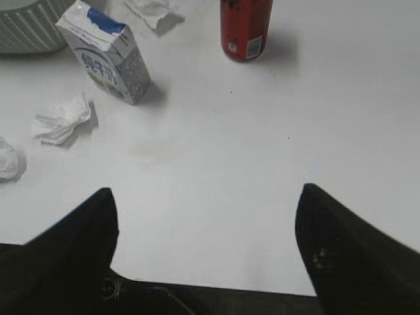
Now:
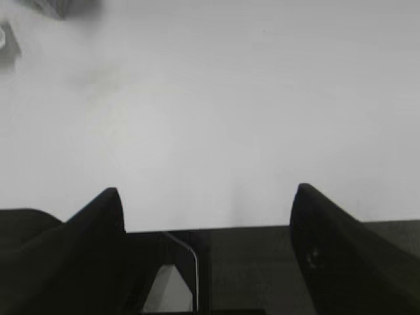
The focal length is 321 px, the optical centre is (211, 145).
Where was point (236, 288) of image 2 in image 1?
out of view
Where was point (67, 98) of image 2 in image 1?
[128, 169]
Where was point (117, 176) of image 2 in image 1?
[158, 239]
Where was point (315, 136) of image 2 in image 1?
hidden
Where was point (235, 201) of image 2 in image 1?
[257, 275]
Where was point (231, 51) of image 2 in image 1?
[263, 147]
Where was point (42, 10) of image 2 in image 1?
[121, 101]
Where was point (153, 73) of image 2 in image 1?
[199, 156]
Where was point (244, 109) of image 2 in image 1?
[270, 194]
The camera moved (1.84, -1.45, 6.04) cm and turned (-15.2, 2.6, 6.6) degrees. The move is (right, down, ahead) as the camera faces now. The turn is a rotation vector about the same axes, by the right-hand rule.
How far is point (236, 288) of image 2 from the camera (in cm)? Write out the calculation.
Match in image 1: out of view, so can't triangulate
Depth by eye ~ 73.3 cm
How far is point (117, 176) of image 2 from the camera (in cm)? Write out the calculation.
Match in image 1: (158, 239)
Lens distortion: small
Without the rotation = (158, 239) rotated by (15.2, -2.6, -6.6) degrees = (151, 158)
Disparity in x = 151 - 117 = 34 px
Pixels from centre = 151 - 211 = -60 px
Depth = (focal length * move right - pixels from centre * move ahead) / disparity = (321 * 1.84 - (-60) * 6.04) / 34 = (590.64 - (-362.4)) / 34 = 953.04 / 34 = 28.0 cm
